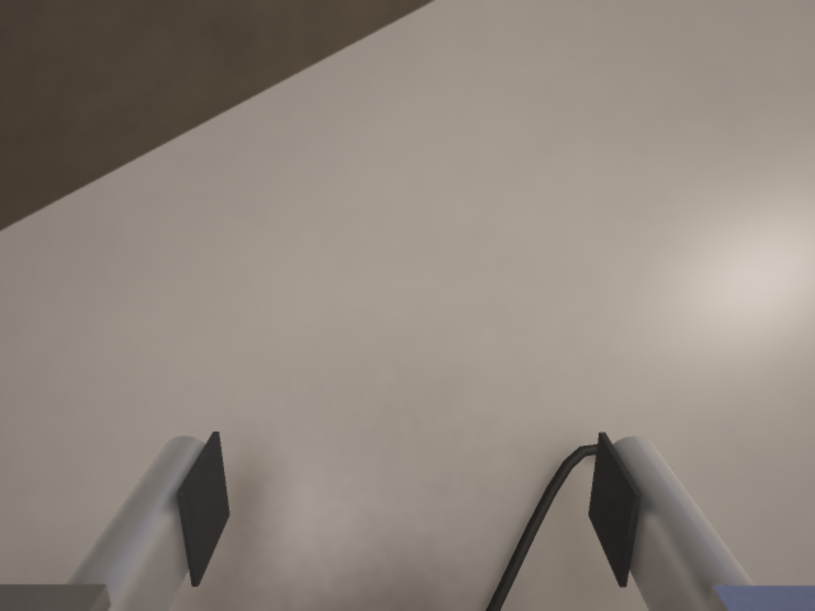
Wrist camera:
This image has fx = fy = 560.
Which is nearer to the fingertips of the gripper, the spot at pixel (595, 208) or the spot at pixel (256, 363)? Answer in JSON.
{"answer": "spot at pixel (256, 363)"}

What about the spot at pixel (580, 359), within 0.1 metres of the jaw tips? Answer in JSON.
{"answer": true}

